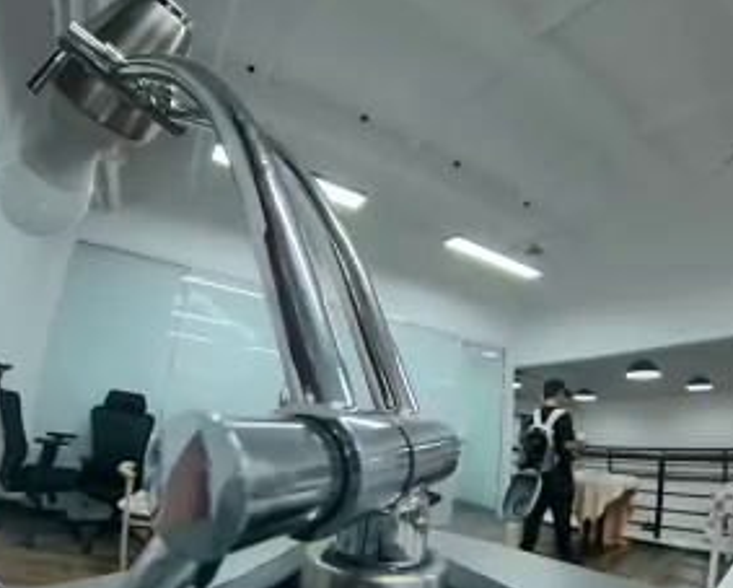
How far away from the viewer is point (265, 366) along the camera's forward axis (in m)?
3.477

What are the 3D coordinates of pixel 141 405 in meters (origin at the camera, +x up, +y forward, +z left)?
(-0.891, 2.875, 1.858)

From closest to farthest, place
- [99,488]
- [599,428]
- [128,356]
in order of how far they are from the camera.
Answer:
[99,488] < [128,356] < [599,428]

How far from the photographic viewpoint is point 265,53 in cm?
266.9

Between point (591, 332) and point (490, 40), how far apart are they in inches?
134.27

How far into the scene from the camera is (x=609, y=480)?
9.188 feet

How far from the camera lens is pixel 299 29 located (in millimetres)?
2469

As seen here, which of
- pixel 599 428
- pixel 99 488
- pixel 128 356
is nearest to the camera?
pixel 99 488

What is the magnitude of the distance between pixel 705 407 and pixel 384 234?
14.530 ft

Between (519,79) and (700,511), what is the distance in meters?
4.417

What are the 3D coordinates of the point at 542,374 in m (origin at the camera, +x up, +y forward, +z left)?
(-1.089, 5.023, -2.436)

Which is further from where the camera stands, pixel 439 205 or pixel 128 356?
pixel 439 205

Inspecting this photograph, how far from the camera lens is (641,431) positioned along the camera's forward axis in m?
4.304

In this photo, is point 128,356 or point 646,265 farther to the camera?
point 646,265

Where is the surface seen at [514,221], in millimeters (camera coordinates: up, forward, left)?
(833, 4216, -1655)

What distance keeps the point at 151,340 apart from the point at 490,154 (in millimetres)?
3454

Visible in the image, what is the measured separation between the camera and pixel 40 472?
2085 millimetres

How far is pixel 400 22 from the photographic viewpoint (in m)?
2.350

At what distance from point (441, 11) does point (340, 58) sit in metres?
0.809

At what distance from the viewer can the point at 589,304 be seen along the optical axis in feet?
14.200

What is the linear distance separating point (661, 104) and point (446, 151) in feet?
6.124

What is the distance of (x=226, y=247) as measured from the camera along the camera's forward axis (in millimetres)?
3536

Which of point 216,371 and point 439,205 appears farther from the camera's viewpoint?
point 439,205
